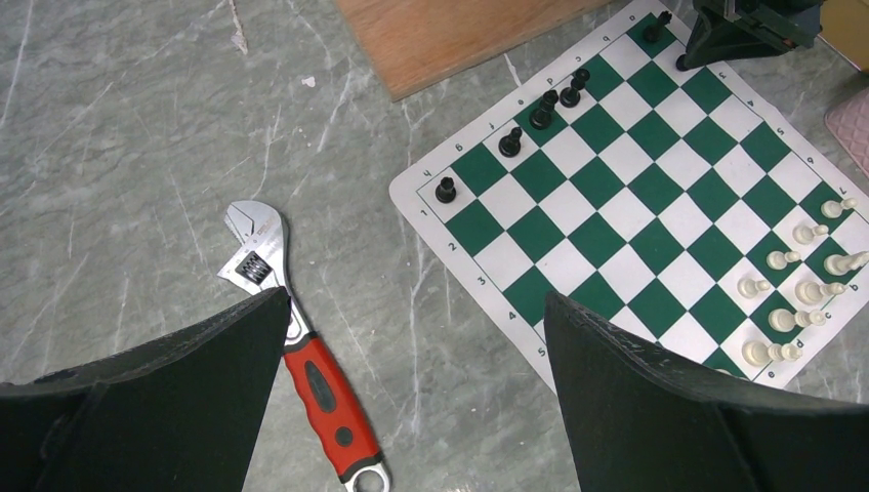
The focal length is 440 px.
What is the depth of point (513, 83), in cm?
40.7
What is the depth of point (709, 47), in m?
0.360
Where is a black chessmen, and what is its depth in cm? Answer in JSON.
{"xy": [508, 146], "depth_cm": 38.3}
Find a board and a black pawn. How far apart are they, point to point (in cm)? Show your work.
Board: at (650, 195), depth ≈ 38.6 cm
Black pawn: at (569, 97), depth ≈ 39.5 cm
Gap in the image plane ≈ 11.2 cm
Depth gap = 39.5 - 38.6 = 0.9 cm
Total distance = √(gap in the image plane² + depth gap²) = √(11.2² + 0.9²) = 11.2 cm
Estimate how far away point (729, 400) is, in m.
0.062
